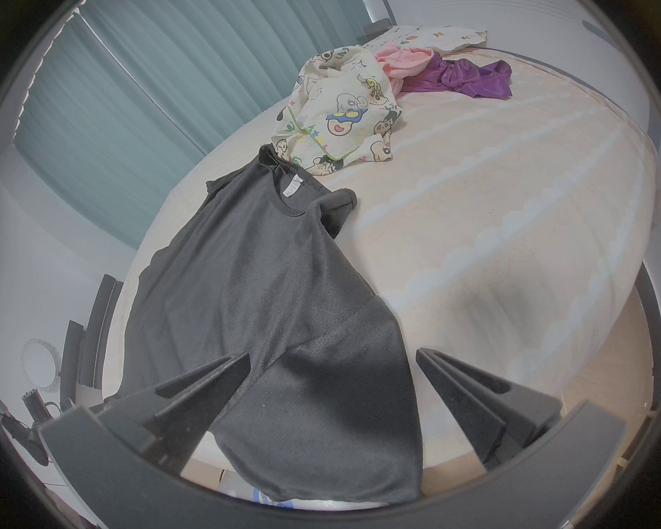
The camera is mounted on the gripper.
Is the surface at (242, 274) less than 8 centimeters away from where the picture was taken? No.
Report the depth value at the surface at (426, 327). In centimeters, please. 9.9
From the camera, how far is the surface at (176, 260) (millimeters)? 284
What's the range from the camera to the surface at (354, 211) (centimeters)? 16.6
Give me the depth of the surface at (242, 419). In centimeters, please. 10.1
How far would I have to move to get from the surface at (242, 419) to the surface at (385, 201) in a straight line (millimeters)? 213
